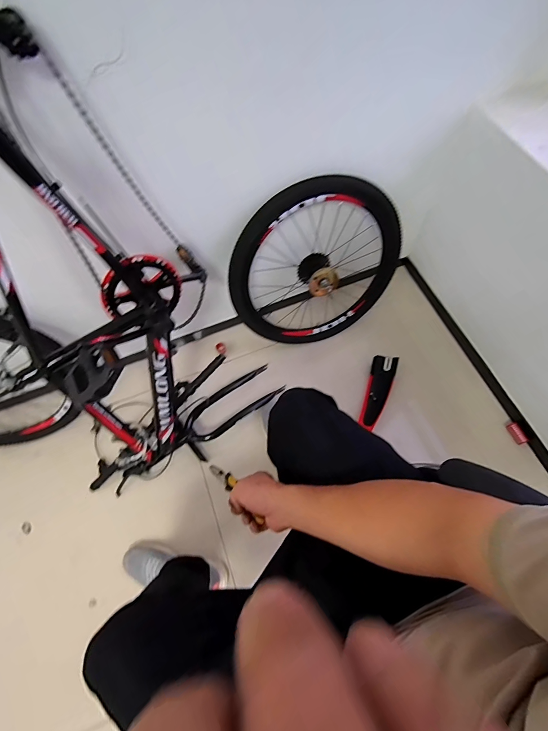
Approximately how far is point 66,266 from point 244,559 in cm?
91.5

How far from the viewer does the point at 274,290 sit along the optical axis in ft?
3.395

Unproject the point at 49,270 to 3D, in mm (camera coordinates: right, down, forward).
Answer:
(-569, -241, 857)

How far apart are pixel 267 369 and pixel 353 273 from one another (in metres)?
0.418

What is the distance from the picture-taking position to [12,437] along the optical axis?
42.23 inches

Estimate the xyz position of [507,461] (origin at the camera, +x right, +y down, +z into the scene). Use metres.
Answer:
(0.691, 0.283, 1.001)

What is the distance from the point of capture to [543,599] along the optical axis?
220 millimetres

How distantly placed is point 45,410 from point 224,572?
75.2 cm

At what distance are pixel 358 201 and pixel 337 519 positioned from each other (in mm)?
771

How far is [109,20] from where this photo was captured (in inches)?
31.82

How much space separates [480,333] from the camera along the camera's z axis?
1.059 metres

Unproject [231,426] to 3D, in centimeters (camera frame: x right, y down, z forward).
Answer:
(-13.7, 19.5, 108.6)

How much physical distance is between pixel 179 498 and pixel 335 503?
732mm

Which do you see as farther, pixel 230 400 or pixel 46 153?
pixel 230 400

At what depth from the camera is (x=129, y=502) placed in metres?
1.021

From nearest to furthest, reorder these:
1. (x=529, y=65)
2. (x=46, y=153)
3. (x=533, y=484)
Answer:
1. (x=46, y=153)
2. (x=529, y=65)
3. (x=533, y=484)

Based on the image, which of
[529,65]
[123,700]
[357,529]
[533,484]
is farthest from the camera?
[533,484]

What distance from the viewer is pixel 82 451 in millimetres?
1066

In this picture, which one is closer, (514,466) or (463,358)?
(514,466)

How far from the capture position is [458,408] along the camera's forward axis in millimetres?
1077

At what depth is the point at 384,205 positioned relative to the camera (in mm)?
904

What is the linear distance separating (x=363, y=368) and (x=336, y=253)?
409mm

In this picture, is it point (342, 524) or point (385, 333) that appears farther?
point (385, 333)
